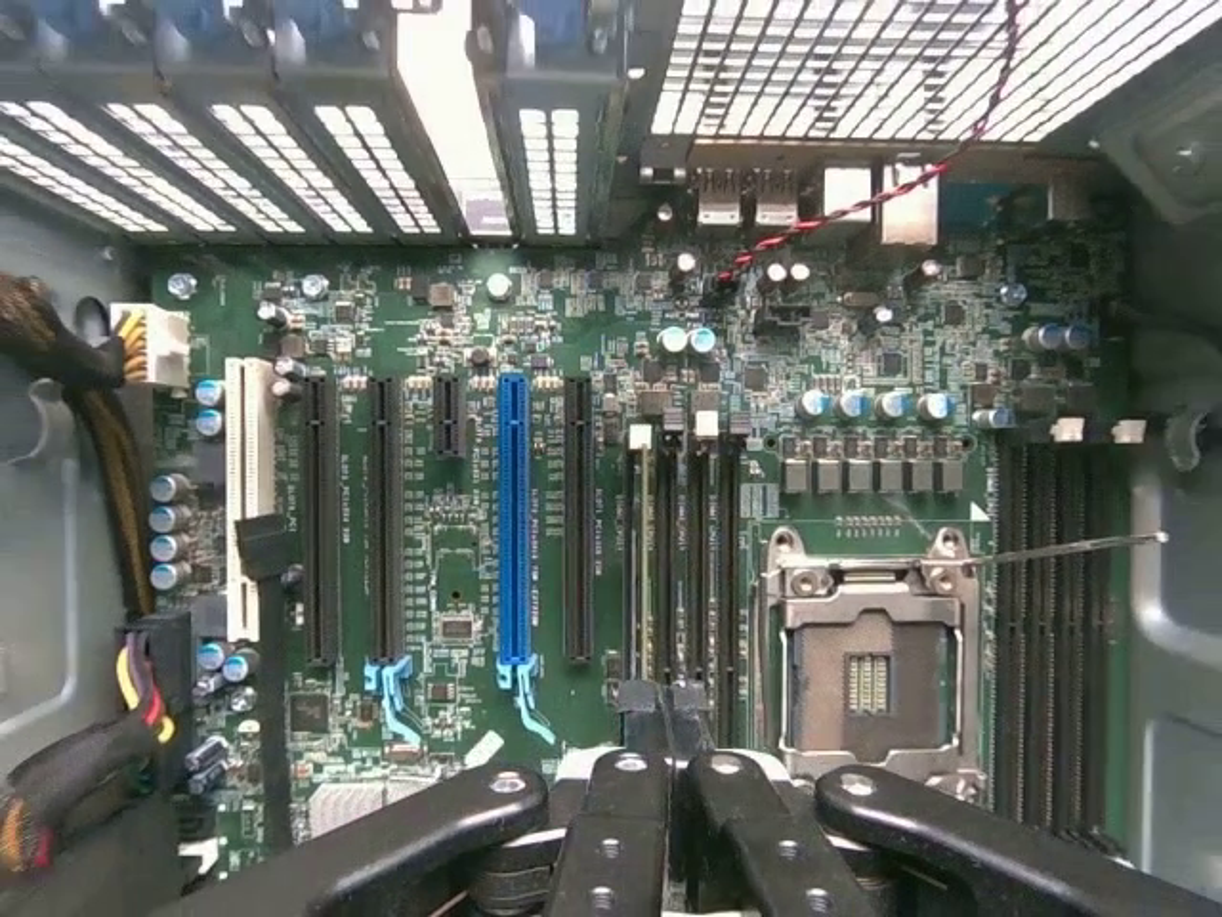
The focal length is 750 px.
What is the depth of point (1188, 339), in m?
0.236
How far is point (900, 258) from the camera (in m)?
0.237
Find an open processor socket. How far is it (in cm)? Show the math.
Position in the image: (871, 671)
Edges: (786, 664), (979, 661)
Apparent size = √((979 − 786)² + (664 − 661)²) = 193 px
True size ≈ 6.7 cm
Distance = focal length × true size / apparent size = 750 × 6.7 / 193 = 26.0 cm
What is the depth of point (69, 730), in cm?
21.1
